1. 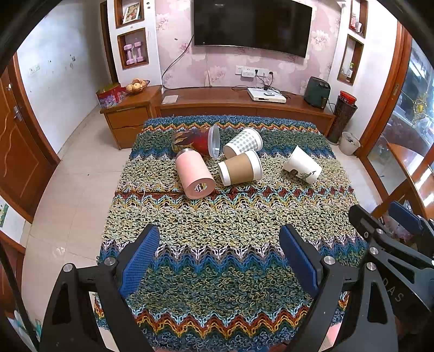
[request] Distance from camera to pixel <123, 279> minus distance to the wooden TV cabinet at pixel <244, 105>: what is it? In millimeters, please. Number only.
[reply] -1218
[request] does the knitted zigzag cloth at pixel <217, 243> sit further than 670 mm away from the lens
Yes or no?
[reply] no
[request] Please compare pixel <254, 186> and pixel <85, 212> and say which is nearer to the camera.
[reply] pixel <254, 186>
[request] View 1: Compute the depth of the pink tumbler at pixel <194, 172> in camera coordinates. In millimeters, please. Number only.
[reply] 323
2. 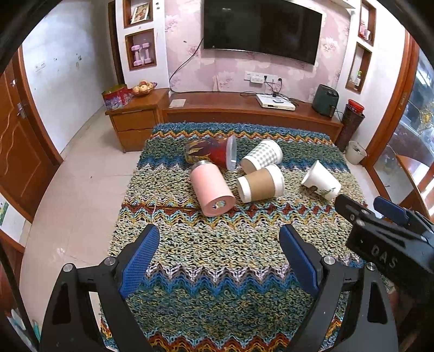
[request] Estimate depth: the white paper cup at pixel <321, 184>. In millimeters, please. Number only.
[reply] 327
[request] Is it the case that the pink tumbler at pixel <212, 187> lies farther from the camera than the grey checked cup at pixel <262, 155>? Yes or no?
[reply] no
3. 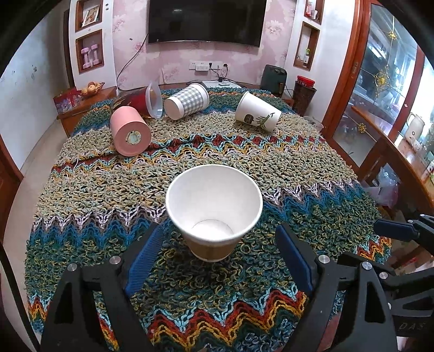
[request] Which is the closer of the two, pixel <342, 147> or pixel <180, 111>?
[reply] pixel <180, 111>
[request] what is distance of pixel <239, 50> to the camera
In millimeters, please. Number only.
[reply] 1303
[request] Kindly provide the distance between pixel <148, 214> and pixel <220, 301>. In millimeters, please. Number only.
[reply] 134
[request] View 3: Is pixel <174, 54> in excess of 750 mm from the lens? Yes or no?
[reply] yes
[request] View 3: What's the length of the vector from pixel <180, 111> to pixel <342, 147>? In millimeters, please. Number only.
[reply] 1984
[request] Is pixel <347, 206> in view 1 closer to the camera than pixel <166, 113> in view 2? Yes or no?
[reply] yes
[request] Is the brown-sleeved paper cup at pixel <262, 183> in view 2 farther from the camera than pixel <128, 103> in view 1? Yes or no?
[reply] no
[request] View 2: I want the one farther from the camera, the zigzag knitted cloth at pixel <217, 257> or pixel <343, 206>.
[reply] zigzag knitted cloth at pixel <217, 257>
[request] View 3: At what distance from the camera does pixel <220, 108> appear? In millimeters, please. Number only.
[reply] 408
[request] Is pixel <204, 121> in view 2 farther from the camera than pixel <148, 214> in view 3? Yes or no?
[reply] yes
